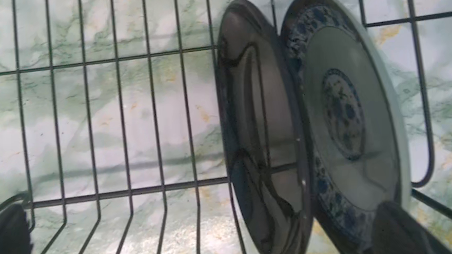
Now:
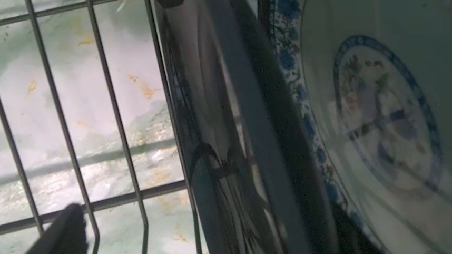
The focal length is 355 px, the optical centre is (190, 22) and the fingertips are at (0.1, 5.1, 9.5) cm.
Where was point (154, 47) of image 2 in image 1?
[215, 86]
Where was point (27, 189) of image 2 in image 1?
[126, 172]
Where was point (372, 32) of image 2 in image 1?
[339, 67]
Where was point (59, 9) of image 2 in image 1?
[164, 53]
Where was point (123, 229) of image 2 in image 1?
[179, 220]
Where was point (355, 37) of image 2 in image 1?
[332, 69]
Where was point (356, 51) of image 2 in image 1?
[332, 77]
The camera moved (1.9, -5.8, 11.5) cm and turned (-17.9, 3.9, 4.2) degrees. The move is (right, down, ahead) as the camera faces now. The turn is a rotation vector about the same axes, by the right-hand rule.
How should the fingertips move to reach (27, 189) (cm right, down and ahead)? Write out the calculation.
Same point in image 1: (126, 172)
Lens distortion: small
Without the rotation = (126, 172) rotated by (17.9, -3.9, -4.2) degrees = (113, 59)
Shift in y = 59 - 189 = -130 px
Pixels from centre = 59 - 22 = 37 px
Depth = (focal length * move down - pixels from centre * move ahead) / shift = (355 * (-5.8) - 37 * 11.5) / (-130) = (-2059 - 425.5) / (-130) = -2484.5 / (-130) = 19.1 cm
Right of the camera ≈ -8.9 cm
Down from the camera ≈ 8.5 cm
Offset = (right, down, depth) - fingertips = (-8.9, 8.5, 19.1) - (0.1, 5.1, 9.5) = (-9.0, 3.4, 9.6) cm
Between the fingers? no
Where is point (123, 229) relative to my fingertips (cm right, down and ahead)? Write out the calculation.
Same point in image 1: (179, 220)
Lens distortion: small
Without the rotation = (179, 220) rotated by (17.9, -3.9, -4.2) degrees = (166, 94)
Shift in y = 94 - 229 = -135 px
Pixels from centre = 94 - 22 = 72 px
Depth = (focal length * move down - pixels from centre * move ahead) / shift = (355 * (-5.8) - 72 * 11.5) / (-135) = (-2059 - 828) / (-135) = -2887 / (-135) = 21.4 cm
Right of the camera ≈ -4.1 cm
Down from the camera ≈ 11.7 cm
Offset = (right, down, depth) - fingertips = (-4.1, 11.7, 21.4) - (0.1, 5.1, 9.5) = (-4.2, 6.6, 11.9) cm
Between the fingers? no
